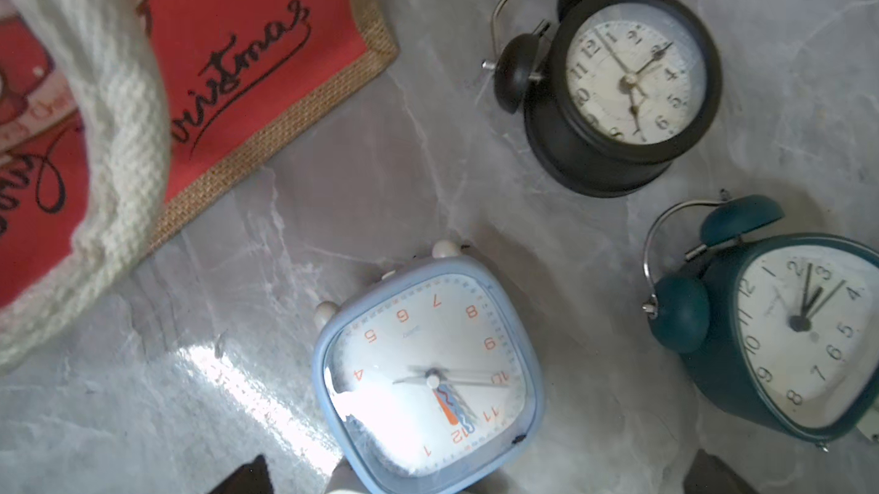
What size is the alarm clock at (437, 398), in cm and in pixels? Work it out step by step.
True size ≈ 9.1 cm
Opposite edges: (378, 284), (479, 478)
Apparent size = √((479 − 378)² + (478 − 284)²) = 219 px
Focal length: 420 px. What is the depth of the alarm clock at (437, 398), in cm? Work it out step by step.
Distance = focal length × true size / apparent size = 420 × 9.1 / 219 = 17.5 cm
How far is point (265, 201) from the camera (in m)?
0.220
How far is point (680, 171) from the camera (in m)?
0.239
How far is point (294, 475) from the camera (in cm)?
21.2
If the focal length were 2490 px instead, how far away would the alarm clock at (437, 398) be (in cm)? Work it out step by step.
Distance = focal length × true size / apparent size = 2490 × 9.1 / 219 = 103.5 cm
